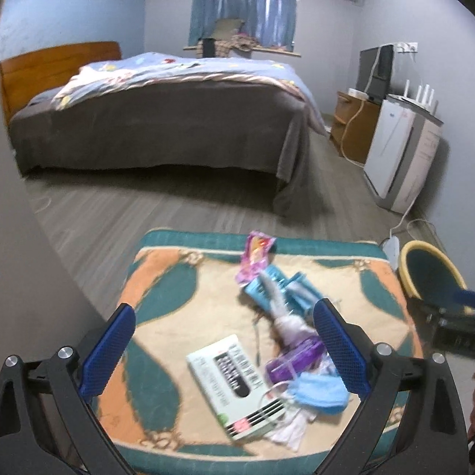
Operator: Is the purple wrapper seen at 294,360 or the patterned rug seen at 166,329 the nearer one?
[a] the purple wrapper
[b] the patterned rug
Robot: [a]
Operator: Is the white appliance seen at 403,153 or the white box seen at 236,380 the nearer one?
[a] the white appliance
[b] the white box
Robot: [b]
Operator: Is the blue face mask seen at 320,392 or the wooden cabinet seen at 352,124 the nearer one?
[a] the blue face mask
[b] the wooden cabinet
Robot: [a]
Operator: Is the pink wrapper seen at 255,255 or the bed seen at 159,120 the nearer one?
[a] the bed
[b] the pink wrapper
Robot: [b]
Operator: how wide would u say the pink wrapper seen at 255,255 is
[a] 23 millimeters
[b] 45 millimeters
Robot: [b]
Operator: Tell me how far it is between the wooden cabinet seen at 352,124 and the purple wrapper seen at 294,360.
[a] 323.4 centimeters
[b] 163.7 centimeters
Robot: [b]
